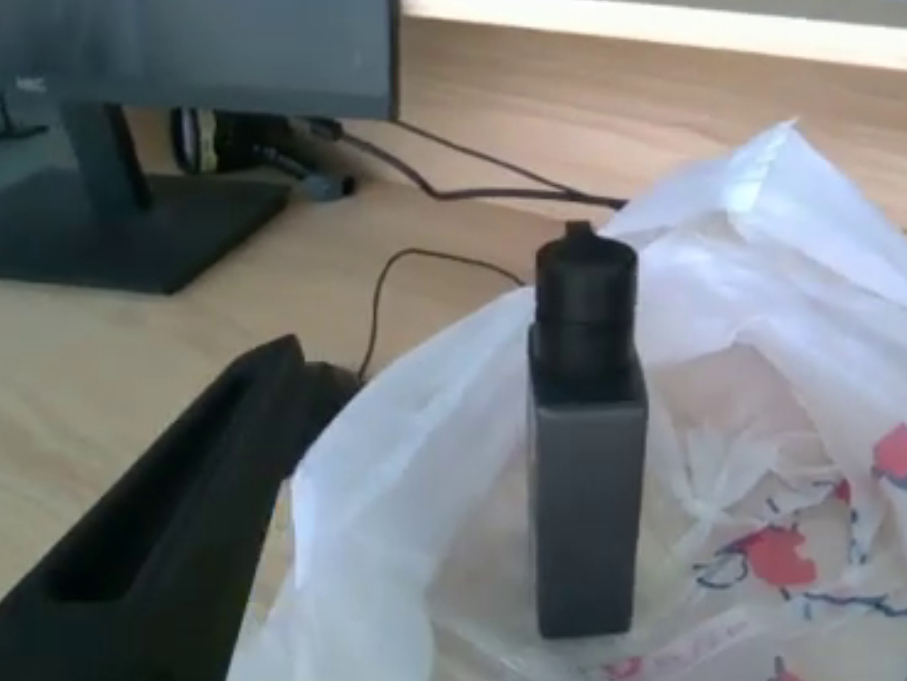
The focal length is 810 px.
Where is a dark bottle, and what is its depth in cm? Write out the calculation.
Pixel: (583, 367)
Endpoints: (529, 430), (645, 430)
Apparent size = 645 - 529 = 116 px
Actual size ≈ 3.0 cm
Depth = focal length · actual size / apparent size = 810 · 3.0 / 116 = 20.9 cm
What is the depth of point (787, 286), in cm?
32.6
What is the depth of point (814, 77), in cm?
45.6
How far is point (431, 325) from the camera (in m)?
0.47
